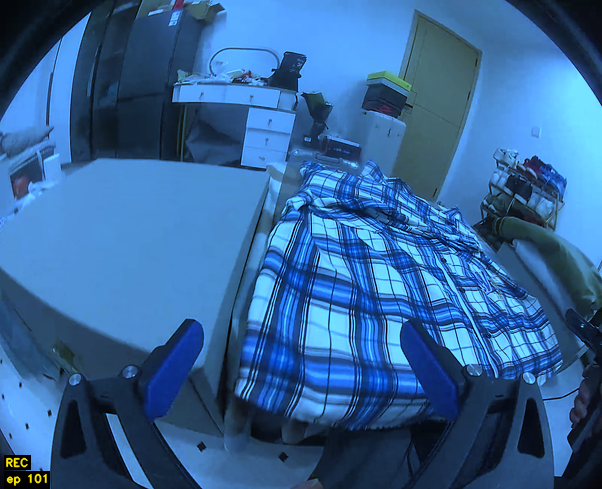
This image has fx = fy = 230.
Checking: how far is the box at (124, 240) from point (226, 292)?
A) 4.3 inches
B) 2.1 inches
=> A
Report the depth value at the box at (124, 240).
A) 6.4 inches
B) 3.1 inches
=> A
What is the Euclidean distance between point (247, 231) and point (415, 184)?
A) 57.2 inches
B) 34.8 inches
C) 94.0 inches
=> C
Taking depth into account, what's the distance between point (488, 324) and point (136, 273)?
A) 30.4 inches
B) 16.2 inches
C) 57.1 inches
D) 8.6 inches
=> B
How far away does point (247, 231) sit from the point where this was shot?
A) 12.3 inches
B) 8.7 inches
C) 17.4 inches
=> B
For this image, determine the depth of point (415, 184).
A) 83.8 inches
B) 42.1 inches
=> A
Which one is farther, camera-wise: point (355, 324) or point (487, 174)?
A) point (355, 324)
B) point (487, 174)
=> B
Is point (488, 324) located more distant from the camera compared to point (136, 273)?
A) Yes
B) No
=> A
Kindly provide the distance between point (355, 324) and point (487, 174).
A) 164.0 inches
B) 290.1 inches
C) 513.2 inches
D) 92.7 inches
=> D
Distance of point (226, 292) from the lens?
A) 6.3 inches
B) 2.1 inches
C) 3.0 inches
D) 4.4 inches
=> A
